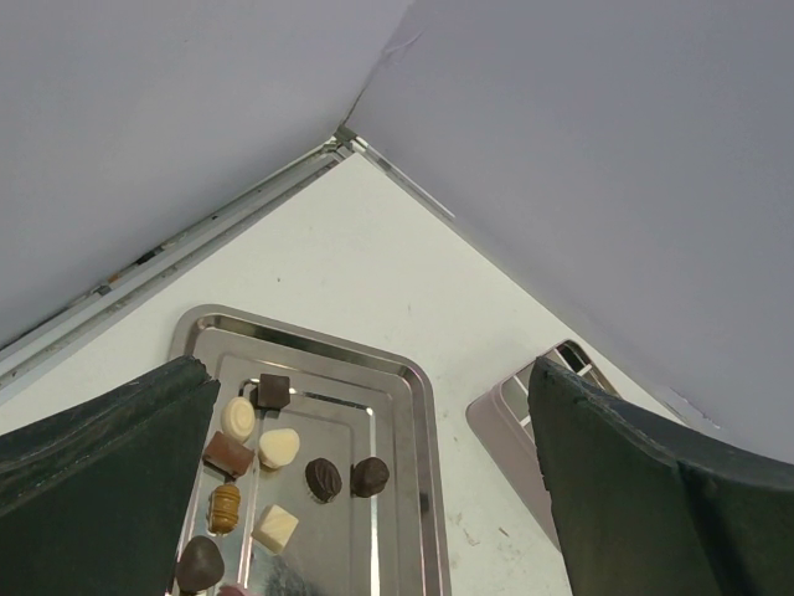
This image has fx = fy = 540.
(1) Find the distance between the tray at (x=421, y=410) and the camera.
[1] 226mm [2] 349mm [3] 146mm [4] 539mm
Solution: [4]
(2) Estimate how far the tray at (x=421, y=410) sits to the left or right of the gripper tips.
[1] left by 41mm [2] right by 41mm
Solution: [2]
